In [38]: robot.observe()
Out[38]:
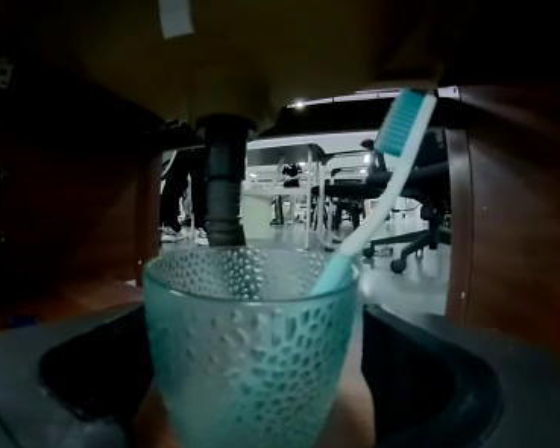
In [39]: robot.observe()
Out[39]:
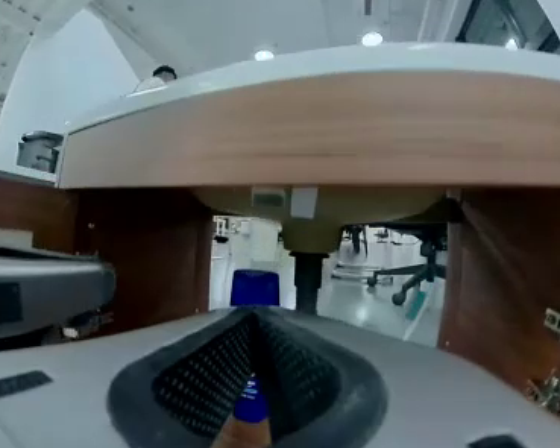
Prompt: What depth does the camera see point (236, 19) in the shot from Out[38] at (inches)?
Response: 4.5 inches.

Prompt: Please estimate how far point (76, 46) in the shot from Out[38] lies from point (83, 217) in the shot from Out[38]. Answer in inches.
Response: Roughly 10.4 inches in a straight line.

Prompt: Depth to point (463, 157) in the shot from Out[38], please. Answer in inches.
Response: Maybe 10.3 inches.

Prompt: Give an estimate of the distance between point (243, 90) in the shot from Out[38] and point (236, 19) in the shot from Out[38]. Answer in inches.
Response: ~2.3 inches

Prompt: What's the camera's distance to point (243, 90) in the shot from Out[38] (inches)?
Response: 6.6 inches.

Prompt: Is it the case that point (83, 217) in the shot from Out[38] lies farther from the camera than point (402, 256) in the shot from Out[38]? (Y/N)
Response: N

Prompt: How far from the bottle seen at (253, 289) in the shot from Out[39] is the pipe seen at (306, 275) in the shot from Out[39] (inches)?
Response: roughly 4.0 inches

